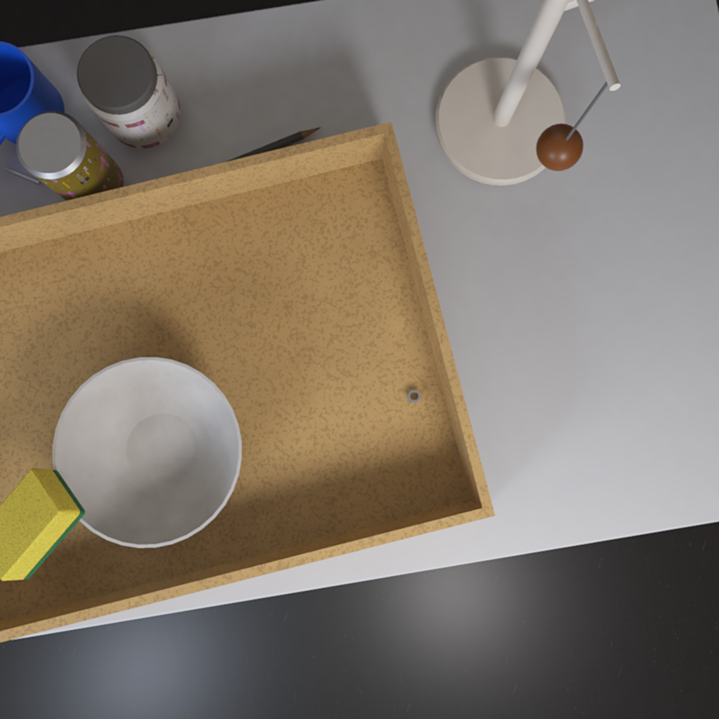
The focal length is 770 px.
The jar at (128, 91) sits 739 mm from the camera.
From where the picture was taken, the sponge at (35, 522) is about 699 mm away.
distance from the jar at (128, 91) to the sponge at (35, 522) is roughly 415 mm
